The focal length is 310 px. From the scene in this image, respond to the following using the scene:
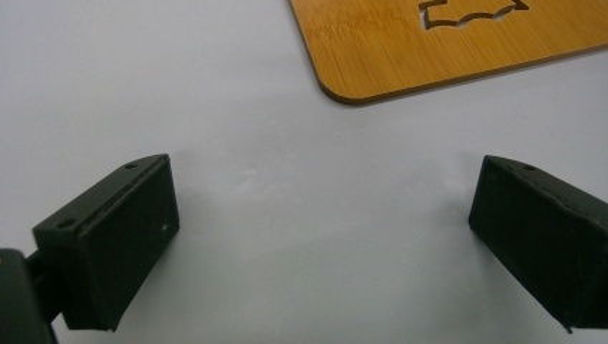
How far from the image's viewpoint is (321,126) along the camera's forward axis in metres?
0.127

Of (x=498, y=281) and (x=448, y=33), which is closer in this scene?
(x=498, y=281)

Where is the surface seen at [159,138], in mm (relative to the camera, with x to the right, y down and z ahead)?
(-59, -14, 127)

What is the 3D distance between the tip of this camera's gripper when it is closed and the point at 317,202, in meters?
0.012

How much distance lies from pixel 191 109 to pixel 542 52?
15.4 cm

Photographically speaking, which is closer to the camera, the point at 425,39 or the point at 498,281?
the point at 498,281

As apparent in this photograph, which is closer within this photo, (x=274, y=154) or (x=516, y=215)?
(x=516, y=215)

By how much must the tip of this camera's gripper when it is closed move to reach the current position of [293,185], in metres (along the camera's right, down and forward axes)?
(-0.014, 0.003, 0.007)

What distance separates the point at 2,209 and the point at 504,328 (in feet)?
0.601

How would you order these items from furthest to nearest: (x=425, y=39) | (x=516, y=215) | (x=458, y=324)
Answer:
(x=425, y=39) > (x=458, y=324) > (x=516, y=215)

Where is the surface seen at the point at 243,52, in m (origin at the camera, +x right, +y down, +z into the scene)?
(-0.028, -0.055, 0.141)

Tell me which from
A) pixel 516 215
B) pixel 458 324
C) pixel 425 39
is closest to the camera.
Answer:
pixel 516 215

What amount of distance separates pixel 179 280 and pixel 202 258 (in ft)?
0.033

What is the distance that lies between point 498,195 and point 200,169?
0.332 ft

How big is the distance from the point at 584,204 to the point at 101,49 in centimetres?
18.4

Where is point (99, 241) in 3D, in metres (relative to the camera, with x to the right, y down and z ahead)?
(-0.041, 0.014, 0.061)

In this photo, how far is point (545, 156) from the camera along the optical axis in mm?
121

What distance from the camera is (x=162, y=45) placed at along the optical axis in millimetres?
144

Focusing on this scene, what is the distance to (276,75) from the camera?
5.38 inches

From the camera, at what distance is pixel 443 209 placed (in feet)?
0.376

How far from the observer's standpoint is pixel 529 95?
0.428 feet

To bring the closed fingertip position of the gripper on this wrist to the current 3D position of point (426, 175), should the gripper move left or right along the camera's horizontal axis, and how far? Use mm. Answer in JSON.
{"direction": "right", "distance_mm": 37}

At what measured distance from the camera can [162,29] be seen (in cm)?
14.7

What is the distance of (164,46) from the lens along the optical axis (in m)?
0.144

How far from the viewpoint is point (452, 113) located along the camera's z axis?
0.420 feet

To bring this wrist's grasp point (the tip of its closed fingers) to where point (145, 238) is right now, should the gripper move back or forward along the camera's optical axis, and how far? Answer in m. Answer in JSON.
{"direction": "back", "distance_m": 0.034}

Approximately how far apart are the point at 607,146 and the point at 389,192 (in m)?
0.089
